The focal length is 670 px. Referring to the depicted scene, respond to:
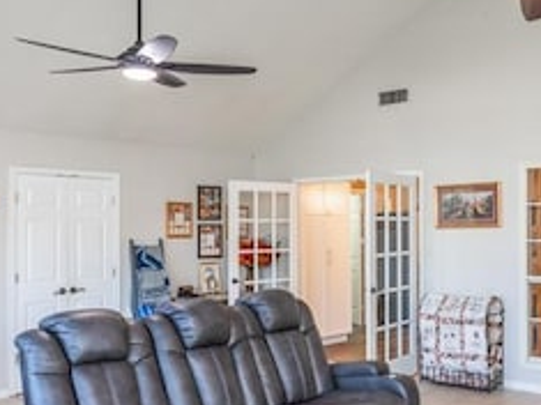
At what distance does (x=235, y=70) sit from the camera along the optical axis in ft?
16.0

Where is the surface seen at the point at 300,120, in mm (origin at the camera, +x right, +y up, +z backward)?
(398, 954, -8000)

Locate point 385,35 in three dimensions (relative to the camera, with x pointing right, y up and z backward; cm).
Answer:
(124, 177, -705)

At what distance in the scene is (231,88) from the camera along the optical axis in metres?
7.14

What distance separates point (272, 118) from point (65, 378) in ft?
16.2

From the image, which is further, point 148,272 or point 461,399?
point 148,272

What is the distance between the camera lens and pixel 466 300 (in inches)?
240

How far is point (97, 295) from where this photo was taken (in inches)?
293

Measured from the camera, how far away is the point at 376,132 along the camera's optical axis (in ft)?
23.6

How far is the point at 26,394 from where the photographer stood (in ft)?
11.2

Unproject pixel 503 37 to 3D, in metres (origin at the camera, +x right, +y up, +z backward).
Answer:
(2.19, 1.56, -6.04)

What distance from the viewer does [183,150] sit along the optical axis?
317 inches

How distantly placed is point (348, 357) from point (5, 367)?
3330 millimetres

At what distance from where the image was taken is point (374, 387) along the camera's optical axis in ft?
13.4

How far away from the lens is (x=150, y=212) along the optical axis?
25.5 ft

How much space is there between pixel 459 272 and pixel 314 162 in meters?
2.30

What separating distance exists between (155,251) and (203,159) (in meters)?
1.24

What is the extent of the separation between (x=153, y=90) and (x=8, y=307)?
2379 mm

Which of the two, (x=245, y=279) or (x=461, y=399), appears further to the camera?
(x=245, y=279)

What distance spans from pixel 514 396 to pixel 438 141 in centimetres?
256
